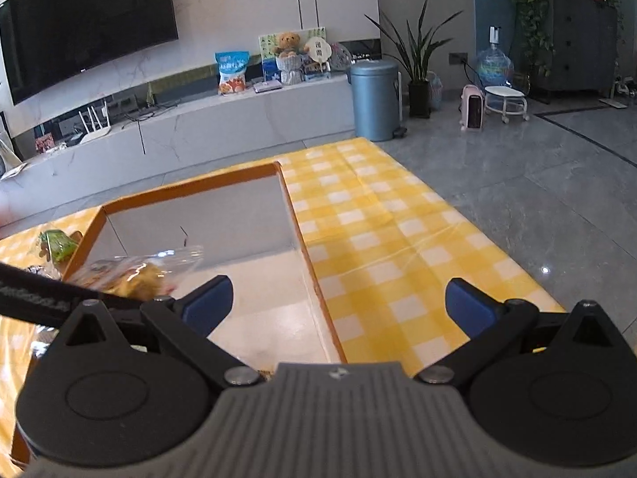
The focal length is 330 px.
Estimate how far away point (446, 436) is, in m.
0.041
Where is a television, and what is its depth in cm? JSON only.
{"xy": [105, 6], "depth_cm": 118.5}
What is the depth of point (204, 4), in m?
1.455
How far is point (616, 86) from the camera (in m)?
2.283
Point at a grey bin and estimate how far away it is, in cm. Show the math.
Position in the image: (373, 79)
Endpoints: (353, 101), (398, 100)
Size in pixels = sqrt((398 - 353)**2 + (101 - 100)**2) = 45 px
Actual size ~ 22.6 cm
Depth = focal length * actual size / size in pixels = 330 * 22.6 / 45 = 165.7 cm
